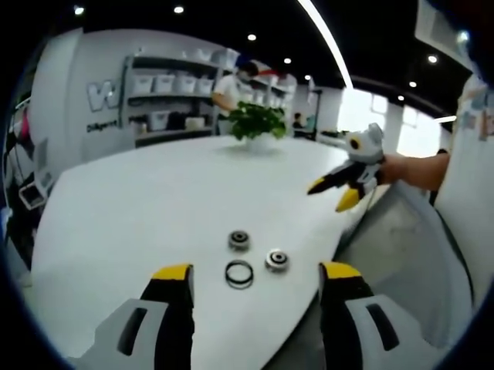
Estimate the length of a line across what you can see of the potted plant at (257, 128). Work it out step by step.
Physical span: about 30.7 cm
Edge pixels: (233, 124), (285, 133)
Apparent span = sqrt((285 - 233)^2 + (133 - 124)^2) = 53 px
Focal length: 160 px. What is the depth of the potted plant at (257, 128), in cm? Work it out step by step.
Depth = focal length * physical span / apparent span = 160 * 30.7 / 53 = 92.7 cm
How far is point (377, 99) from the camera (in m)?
3.32
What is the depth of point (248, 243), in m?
0.30
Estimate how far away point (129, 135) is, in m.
0.90
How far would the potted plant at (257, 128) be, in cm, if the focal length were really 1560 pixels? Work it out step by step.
Depth = focal length * physical span / apparent span = 1560 * 30.7 / 53 = 903.6 cm
